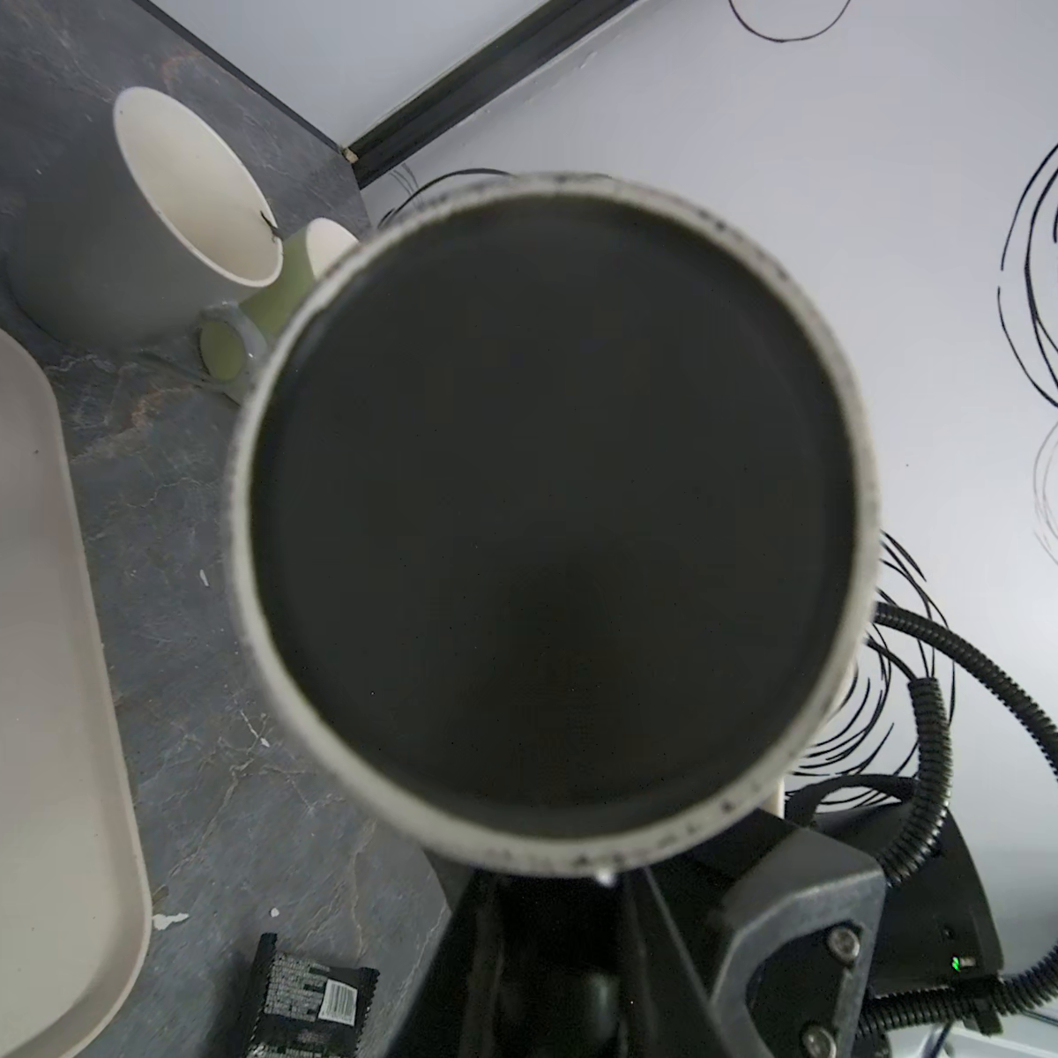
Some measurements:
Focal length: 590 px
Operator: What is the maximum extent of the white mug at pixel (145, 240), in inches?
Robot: 4.6
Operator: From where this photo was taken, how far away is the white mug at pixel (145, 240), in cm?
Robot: 24.2
